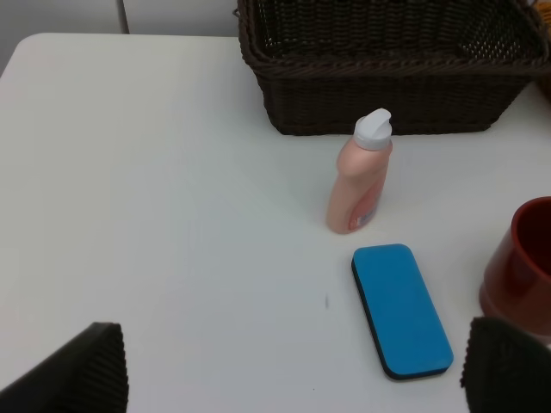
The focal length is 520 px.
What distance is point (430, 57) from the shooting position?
0.665 meters

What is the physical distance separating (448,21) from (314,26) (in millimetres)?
166

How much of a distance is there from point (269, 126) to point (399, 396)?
0.307 metres

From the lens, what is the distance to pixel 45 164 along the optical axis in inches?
19.91

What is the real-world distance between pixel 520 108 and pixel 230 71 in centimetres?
34.6

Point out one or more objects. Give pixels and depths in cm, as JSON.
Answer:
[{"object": "eraser", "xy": [400, 311], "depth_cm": 41.5}, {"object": "dark basket", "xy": [387, 77], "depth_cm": 48.8}, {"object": "cup", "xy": [521, 268], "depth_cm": 36.5}]

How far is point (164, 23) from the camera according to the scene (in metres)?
0.705

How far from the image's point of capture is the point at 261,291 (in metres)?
0.434

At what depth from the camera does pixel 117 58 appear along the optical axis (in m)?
0.627

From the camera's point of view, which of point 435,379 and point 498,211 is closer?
point 435,379

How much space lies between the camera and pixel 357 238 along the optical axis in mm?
477

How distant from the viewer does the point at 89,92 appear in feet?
1.910

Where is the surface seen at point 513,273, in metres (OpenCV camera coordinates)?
(0.166, 0.045, 0.376)

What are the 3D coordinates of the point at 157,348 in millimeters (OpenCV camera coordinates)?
(-93, 105, 397)

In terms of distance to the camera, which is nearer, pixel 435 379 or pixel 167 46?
pixel 435 379

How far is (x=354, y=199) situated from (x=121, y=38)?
0.393 metres

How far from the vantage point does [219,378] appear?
15.19 inches

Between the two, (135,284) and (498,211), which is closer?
(135,284)
